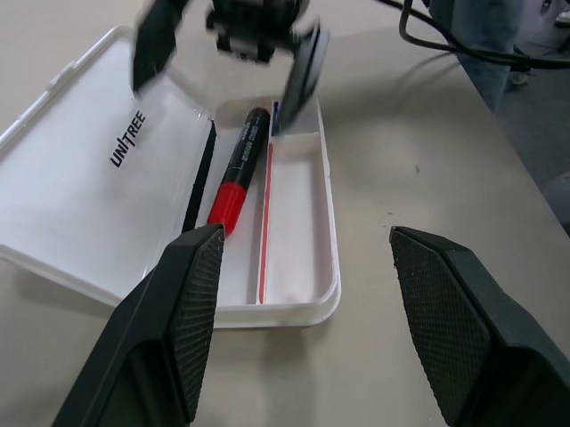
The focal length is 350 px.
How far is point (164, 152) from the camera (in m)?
0.22
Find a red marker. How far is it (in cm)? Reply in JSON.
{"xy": [235, 169], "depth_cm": 22.6}
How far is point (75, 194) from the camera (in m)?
0.16
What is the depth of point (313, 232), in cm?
20.4
